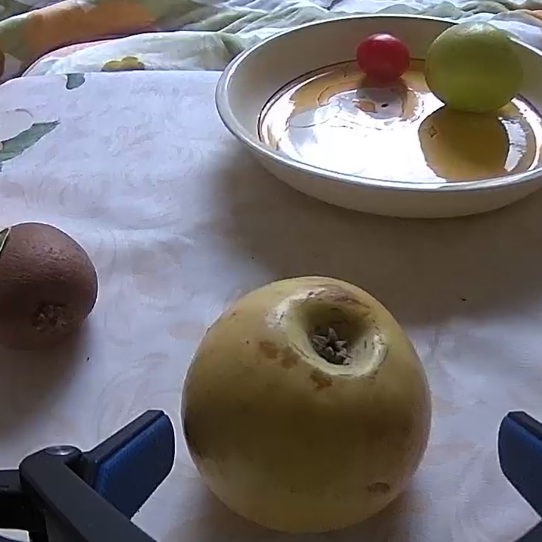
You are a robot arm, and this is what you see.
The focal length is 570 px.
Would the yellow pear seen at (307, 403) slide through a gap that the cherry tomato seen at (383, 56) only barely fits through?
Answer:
no
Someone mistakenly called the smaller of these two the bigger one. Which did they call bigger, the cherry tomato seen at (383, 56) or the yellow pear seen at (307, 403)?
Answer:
the cherry tomato
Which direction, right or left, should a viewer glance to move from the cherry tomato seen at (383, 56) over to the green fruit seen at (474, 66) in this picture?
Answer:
right
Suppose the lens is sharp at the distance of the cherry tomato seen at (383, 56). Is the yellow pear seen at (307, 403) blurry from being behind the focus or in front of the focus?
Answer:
in front of the focus
